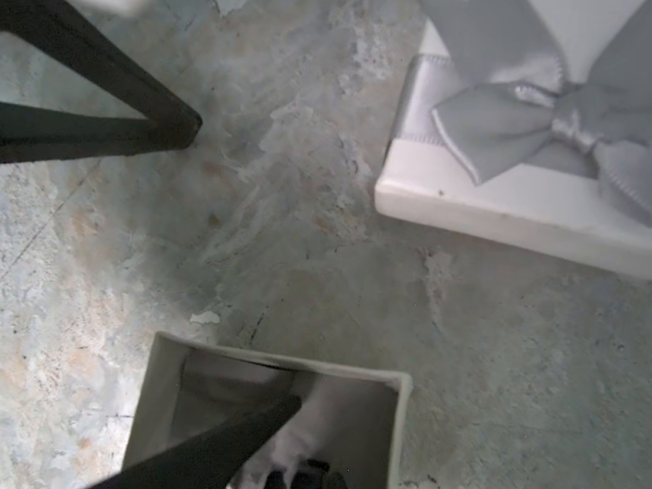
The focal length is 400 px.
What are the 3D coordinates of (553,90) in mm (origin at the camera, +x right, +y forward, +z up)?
(51, 95, 32)

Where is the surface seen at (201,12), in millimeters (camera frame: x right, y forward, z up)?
(-48, 152, 81)

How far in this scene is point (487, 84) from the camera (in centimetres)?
9.7

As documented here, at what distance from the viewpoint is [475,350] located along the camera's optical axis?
13.0 cm

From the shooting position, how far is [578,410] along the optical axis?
4.93 inches

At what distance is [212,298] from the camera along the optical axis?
141mm

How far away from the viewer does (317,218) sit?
14.0 centimetres

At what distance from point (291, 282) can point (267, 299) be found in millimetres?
10

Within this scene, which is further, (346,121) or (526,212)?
(346,121)

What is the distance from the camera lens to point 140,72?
0.115 m

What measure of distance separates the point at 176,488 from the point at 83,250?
0.118m

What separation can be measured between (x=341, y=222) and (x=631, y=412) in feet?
0.338

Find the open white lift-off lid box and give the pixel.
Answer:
(392,439)

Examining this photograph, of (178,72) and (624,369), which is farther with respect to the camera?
(178,72)

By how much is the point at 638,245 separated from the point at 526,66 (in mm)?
45

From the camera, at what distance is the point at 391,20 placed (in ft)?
0.469

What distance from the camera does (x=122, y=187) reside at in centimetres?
15.0

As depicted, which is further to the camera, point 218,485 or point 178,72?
point 178,72
